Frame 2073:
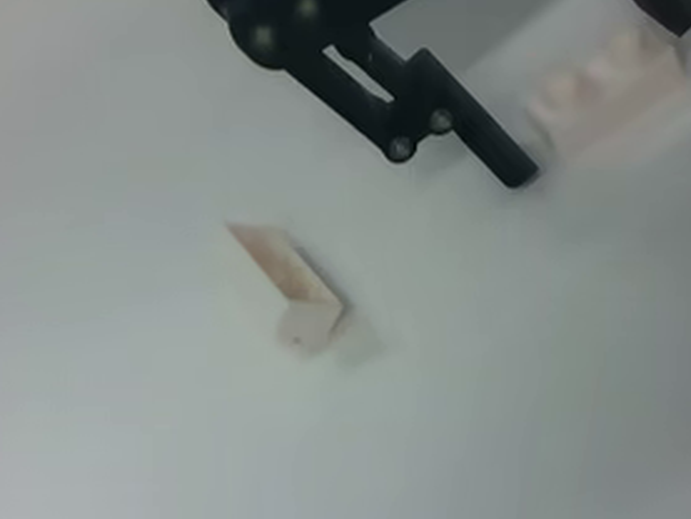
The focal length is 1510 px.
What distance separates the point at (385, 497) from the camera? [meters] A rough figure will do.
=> 0.30
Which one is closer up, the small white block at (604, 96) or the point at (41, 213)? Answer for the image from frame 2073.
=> small white block at (604, 96)
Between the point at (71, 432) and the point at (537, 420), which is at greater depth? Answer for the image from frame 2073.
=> point at (71, 432)
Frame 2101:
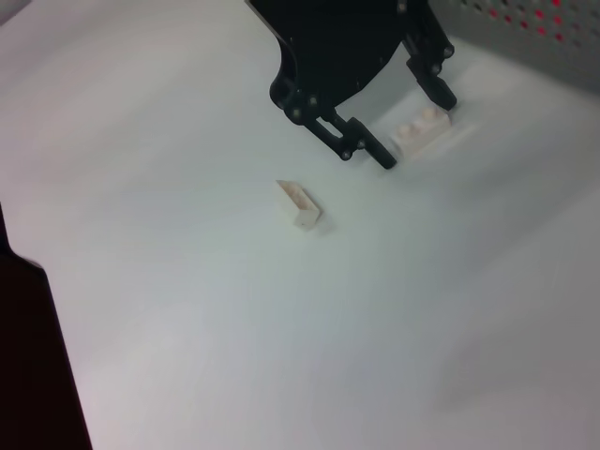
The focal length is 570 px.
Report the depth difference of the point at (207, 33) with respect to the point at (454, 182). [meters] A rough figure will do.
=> 0.19
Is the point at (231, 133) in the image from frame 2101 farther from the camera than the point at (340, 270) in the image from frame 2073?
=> Yes
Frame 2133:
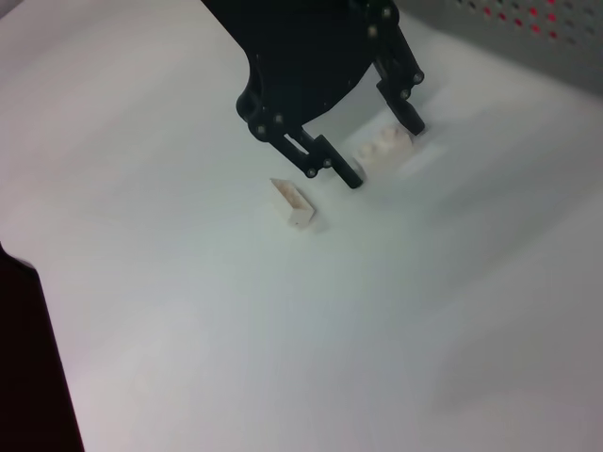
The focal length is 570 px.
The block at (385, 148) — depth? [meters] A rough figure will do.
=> 0.33
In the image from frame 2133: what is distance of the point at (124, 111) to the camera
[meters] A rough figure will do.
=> 0.47
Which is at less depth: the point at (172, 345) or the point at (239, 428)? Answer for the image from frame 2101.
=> point at (239, 428)
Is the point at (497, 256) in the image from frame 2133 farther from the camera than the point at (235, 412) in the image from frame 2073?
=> No
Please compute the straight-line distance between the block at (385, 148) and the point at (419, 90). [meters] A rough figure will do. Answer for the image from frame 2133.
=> 0.04
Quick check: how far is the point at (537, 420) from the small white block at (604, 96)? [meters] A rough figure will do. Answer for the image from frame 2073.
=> 0.08
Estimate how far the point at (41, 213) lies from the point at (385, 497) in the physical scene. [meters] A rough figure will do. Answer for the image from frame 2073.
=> 0.14
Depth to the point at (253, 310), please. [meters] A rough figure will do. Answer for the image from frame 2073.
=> 0.34
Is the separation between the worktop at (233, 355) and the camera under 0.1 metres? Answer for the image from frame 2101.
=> No
